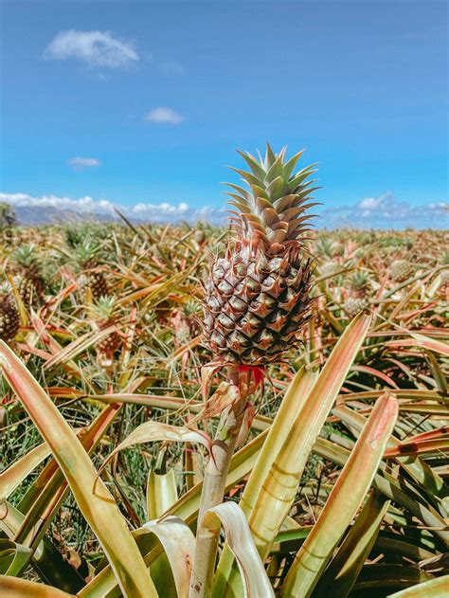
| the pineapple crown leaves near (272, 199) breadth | 11.2 cm |
